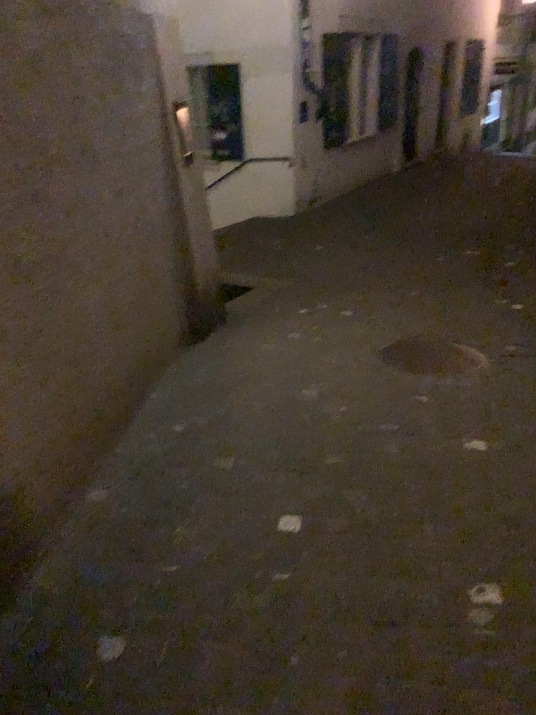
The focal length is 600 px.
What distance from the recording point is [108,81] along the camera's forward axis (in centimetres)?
294

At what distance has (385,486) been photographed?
8.47ft

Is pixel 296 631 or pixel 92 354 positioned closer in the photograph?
pixel 296 631

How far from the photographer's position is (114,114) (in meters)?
3.03

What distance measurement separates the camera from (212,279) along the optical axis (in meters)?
4.84

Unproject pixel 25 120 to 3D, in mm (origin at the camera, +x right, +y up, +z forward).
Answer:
(-833, 791, 2053)

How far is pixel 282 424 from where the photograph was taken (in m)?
3.16

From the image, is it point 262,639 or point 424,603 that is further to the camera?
point 424,603

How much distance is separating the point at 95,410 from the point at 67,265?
0.68 m

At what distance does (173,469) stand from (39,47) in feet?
5.82

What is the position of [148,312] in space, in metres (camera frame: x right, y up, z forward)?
(-0.73, 0.23, 3.66)

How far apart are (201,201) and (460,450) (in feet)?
9.49

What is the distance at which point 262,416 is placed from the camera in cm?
326

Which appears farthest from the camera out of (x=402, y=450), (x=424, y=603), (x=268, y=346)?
(x=268, y=346)

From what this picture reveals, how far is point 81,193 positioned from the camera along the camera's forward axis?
2.56 m

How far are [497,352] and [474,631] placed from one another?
2853 mm

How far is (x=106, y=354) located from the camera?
2881 millimetres

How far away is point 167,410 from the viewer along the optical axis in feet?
10.9

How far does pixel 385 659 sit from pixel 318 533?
1.98 feet

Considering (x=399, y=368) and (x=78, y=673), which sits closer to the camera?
(x=78, y=673)

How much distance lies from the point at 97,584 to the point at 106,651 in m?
0.31

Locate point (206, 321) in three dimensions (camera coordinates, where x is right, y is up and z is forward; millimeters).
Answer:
(-475, 225, 4699)

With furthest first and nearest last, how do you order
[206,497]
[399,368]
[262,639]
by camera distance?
[399,368], [206,497], [262,639]
